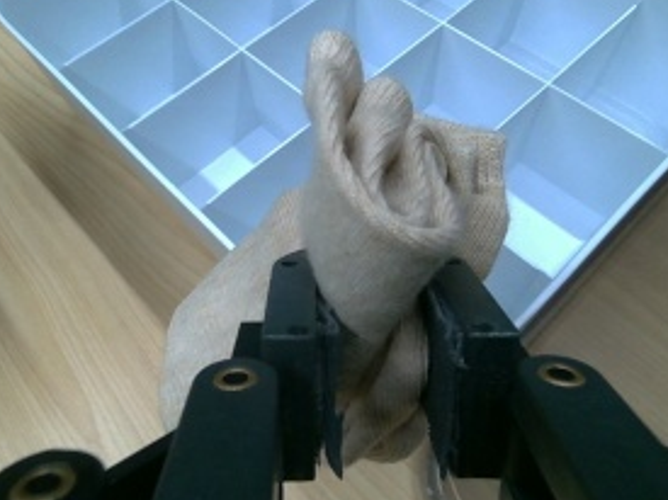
the spot at (487, 236) observed depth ... 0.097 m
the spot at (197, 37) depth value ... 0.294 m
additional distance the spot at (13, 13) beyond the spot at (623, 362) ... 0.037 m
distance camera to the spot at (312, 297) ... 0.080 m
camera-to-spot at (122, 362) distance ... 0.251 m
the spot at (647, 226) range from camera ... 0.265 m
line length the spot at (197, 37) to the spot at (312, 297) ... 0.259 m
